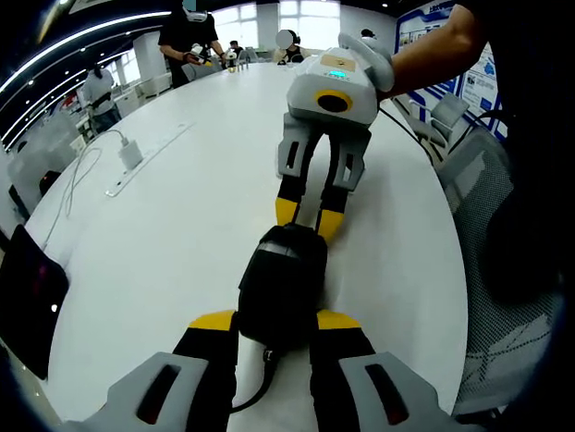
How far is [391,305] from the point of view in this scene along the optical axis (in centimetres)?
16.9

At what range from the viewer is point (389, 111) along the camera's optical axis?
0.537m

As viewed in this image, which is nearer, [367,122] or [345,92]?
[345,92]

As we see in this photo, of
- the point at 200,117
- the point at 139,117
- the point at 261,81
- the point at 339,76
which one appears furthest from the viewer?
the point at 261,81

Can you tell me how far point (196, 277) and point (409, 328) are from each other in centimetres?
23.5

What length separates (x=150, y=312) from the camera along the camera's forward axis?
0.152 meters

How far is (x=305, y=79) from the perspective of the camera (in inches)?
4.34

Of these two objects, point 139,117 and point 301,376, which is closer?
point 301,376

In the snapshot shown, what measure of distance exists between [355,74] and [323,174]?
19.2 centimetres

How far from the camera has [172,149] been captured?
355 millimetres

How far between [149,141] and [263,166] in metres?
0.361

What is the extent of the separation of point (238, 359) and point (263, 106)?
0.573 meters

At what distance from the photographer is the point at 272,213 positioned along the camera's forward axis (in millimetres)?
241

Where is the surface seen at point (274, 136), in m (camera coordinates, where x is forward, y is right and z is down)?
(0.369, -0.026, -0.159)

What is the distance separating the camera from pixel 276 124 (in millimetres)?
410

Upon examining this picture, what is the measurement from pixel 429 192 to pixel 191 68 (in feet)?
5.229

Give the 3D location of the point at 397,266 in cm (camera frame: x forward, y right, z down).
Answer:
(19.6, 12.9, 5.8)

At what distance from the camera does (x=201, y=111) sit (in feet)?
1.659

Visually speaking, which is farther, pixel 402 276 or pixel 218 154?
pixel 218 154

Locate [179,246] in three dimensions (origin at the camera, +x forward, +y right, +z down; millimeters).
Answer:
(207, -128, 36)

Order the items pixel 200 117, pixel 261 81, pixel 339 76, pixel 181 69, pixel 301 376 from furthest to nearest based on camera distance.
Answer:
pixel 181 69, pixel 261 81, pixel 200 117, pixel 301 376, pixel 339 76

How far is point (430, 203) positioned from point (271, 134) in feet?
1.071

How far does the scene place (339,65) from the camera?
105 mm
